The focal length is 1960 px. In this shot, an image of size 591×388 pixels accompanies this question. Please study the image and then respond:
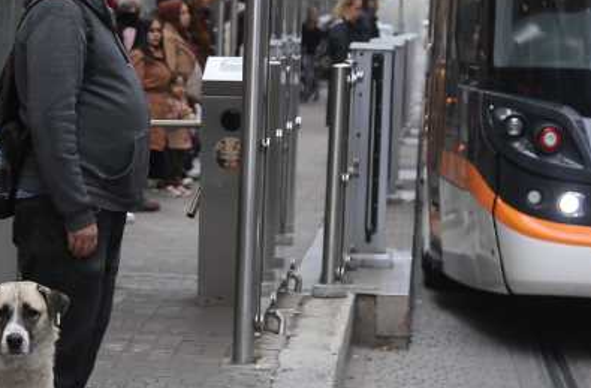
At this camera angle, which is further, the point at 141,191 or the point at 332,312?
the point at 332,312

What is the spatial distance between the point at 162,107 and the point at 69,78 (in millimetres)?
10198

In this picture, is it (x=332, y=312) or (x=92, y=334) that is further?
(x=332, y=312)

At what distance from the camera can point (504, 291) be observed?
31.5 feet

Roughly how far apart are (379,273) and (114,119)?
4.95 m

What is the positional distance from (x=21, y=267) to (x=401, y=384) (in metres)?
3.32

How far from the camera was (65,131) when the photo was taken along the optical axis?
18.6ft

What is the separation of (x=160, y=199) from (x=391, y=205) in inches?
78.1

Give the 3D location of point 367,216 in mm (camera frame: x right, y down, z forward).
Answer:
(410, 128, 11192)

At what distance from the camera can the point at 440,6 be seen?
475 inches

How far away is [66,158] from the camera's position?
5657 mm

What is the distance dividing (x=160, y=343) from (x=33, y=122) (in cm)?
323

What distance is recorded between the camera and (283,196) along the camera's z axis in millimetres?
10961

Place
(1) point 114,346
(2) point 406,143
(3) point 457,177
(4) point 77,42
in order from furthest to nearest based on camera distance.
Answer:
(2) point 406,143
(3) point 457,177
(1) point 114,346
(4) point 77,42

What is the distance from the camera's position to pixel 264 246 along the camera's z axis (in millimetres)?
8911

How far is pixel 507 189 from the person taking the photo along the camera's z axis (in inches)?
375

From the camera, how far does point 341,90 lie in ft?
32.0

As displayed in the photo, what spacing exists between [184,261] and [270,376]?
405cm

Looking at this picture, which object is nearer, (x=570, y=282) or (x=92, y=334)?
(x=92, y=334)

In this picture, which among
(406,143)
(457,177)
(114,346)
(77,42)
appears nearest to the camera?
(77,42)

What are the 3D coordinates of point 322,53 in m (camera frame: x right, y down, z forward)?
(0.35, -1.83, 25.41)

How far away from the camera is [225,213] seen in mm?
10091

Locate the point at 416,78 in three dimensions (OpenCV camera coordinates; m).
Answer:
(2.53, -2.40, 40.83)
